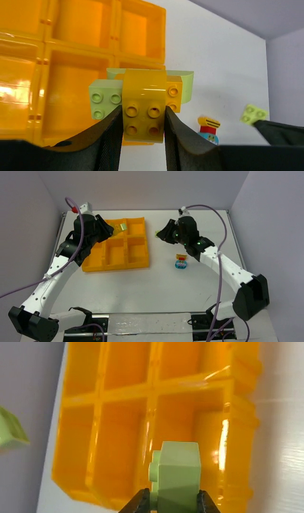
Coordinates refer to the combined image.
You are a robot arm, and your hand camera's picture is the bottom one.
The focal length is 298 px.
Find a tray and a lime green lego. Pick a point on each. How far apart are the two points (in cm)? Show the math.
Tray: at (163, 394), depth ≈ 38.1 cm
Lime green lego: at (179, 479), depth ≈ 13.1 cm
Offset across the image ≈ 9.6 cm
Depth offset = 38.1 − 13.1 = 25.0 cm
Straight-line distance = √(offset across the image² + depth offset²) = √(9.6² + 25.0²) = 26.8 cm
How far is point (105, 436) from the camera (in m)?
0.47
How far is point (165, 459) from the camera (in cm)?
13.6
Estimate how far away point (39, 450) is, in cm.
74.8
